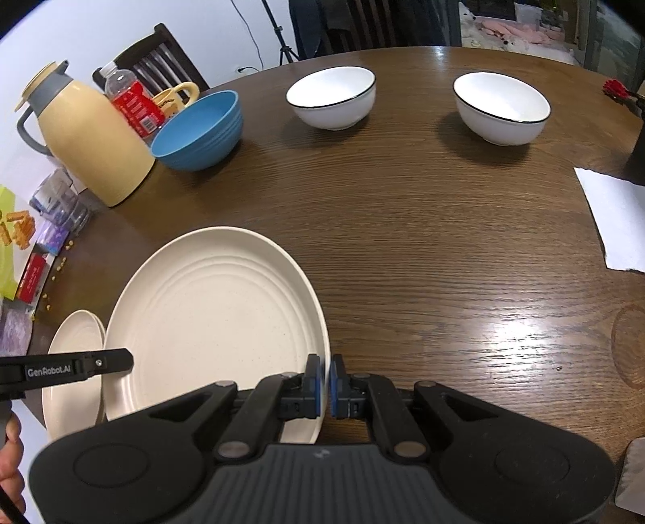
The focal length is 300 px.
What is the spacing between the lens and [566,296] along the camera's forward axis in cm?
19.6

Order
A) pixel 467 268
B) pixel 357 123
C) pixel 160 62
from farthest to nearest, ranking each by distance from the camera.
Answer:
1. pixel 160 62
2. pixel 357 123
3. pixel 467 268

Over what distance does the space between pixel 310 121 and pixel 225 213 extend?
0.153 meters

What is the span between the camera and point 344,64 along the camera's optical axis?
17.69 inches

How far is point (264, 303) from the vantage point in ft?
0.604

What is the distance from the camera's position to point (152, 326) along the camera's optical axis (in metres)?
0.203

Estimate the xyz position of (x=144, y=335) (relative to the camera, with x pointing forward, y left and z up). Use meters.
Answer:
(0.202, 0.139, -0.034)

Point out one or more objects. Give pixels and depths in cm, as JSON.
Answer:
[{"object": "grained wooden table", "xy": [423, 241], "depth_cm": 25.5}, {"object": "round ridged cream plate", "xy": [217, 322], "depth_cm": 19.1}]

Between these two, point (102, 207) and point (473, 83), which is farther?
point (102, 207)

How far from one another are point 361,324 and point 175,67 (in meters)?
1.224

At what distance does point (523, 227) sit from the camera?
232mm

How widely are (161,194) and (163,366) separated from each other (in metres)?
0.335

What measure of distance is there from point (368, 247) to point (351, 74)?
0.851 ft

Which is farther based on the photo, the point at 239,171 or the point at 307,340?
the point at 239,171

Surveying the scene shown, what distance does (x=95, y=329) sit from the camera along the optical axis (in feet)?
1.002

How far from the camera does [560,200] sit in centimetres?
23.1

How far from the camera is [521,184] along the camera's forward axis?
0.251 meters

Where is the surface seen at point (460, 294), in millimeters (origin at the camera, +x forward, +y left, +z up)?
(227, -112, -3)
